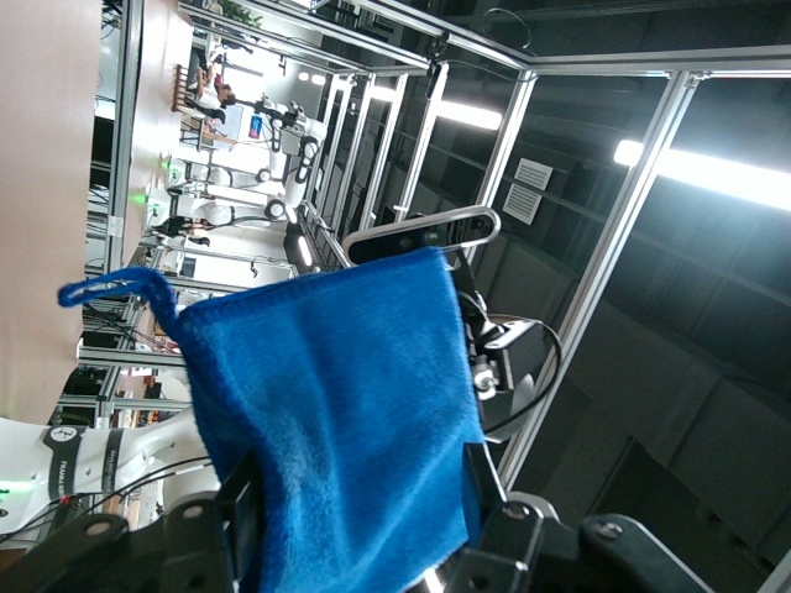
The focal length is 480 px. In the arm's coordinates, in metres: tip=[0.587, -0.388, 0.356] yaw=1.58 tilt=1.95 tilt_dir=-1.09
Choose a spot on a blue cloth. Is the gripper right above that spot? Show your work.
Blue cloth: pixel (334, 373)
Where the gripper would land: (369, 482)
Offset right in the picture ~ 0.022 m (as if seen from straight overhead; perspective puts the point's pixel left of the landing spot)
Offset up in the picture ~ -0.032 m (as if seen from straight overhead; perspective puts the point's pixel above the landing spot)
Picture right, in the arm's axes = (cos(yaw), sin(yaw)) = (cos(1.58), sin(1.58)) = (-0.009, 1.000)
Picture up, in the arm's axes = (-sin(yaw), cos(yaw)) = (-1.000, -0.009)
Move = offset right * picture right + offset up * picture up = 0.022 * (-0.009, 1.000) + (-0.032) * (-1.000, -0.009) = (0.032, 0.022) m
New position = tip + move = (0.587, -0.388) + (0.032, 0.022) = (0.619, -0.366) m
Length of the move = sqrt(0.032**2 + 0.022**2) = 0.039 m
Lined up (within 0.02 m)? 0.039 >= 0.02, so no
